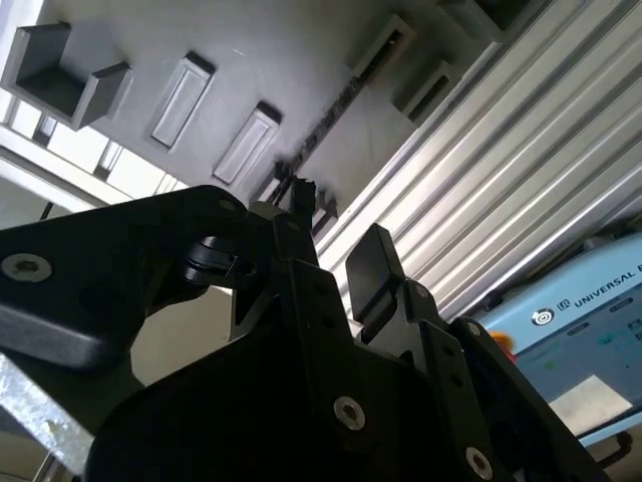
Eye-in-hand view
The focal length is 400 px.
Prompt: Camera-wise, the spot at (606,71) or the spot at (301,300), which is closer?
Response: the spot at (301,300)

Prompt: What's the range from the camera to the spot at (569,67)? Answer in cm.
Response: ~24.3 centimeters

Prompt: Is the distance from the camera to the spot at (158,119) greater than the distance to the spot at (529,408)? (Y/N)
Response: Y

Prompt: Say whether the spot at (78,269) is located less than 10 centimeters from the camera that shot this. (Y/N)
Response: Y

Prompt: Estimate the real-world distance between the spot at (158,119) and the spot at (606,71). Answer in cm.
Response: ~27.7 centimeters

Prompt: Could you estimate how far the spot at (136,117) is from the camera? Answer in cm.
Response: ~24.1 centimeters

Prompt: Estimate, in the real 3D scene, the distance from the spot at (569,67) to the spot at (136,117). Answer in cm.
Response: ~26.8 centimeters

